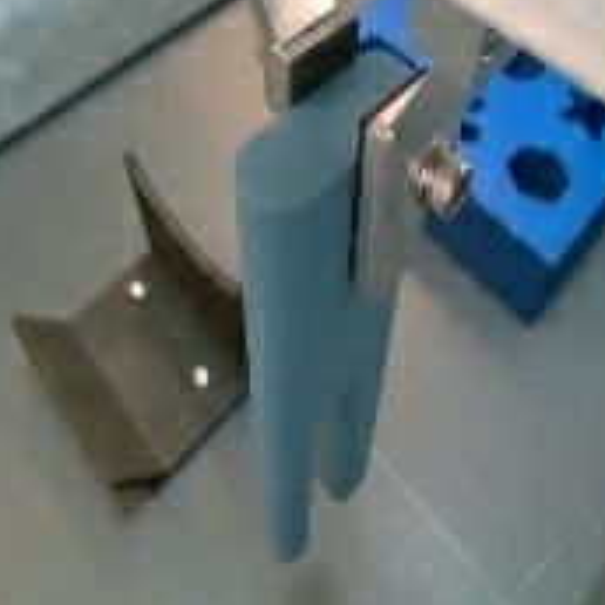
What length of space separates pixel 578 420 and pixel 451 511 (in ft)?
0.32

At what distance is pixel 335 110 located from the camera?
130mm

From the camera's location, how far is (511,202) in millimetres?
365

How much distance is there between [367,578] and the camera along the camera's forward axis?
303 millimetres

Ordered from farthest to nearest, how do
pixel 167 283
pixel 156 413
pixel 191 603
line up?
pixel 167 283 → pixel 156 413 → pixel 191 603

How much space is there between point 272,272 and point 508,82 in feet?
1.17

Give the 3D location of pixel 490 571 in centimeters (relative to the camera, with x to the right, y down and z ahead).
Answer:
(10.6, 11.4, 30.3)

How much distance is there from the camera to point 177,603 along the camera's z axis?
0.984 feet

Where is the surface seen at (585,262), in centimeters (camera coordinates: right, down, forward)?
(21.0, -2.2, 40.4)

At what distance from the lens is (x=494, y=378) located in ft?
1.18

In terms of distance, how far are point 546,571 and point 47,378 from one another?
302 millimetres

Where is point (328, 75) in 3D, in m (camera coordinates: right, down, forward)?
(0.006, -0.041, 0.135)

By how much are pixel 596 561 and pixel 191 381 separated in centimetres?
25.5

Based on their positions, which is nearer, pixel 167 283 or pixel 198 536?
pixel 198 536

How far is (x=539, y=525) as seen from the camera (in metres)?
0.31

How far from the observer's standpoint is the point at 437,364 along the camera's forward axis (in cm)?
36.7

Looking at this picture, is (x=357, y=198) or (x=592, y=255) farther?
(x=592, y=255)

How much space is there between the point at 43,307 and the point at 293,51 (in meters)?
0.33

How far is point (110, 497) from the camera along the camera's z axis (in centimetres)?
33.0

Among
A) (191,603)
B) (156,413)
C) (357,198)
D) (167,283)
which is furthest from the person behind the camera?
(167,283)

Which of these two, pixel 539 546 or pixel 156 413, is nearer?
pixel 539 546

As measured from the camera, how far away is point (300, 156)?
12.3cm

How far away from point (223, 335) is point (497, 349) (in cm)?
18.5
